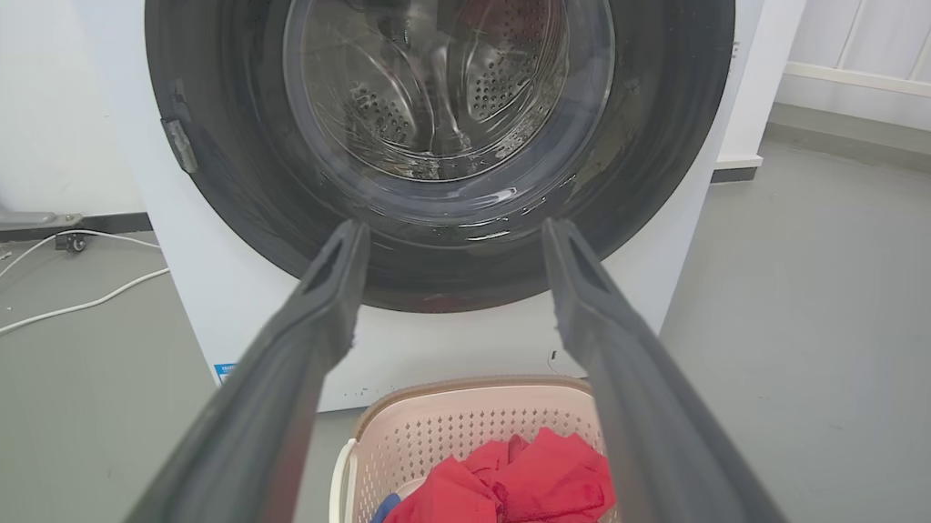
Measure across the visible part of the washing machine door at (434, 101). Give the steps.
True size ≈ 49.2 cm
Edges: (156, 101), (718, 101)
Size in the image = 718 - 156 = 562 px
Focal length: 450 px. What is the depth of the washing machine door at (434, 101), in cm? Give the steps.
Distance from the camera = focal length × true size / size in the image = 450 × 49.2 / 562 = 39.4 cm
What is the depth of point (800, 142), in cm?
157.2
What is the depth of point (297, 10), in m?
0.382
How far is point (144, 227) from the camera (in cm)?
107.7
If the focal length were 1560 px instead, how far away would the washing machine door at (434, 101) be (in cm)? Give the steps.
Distance from the camera = focal length × true size / size in the image = 1560 × 49.2 / 562 = 136.6 cm
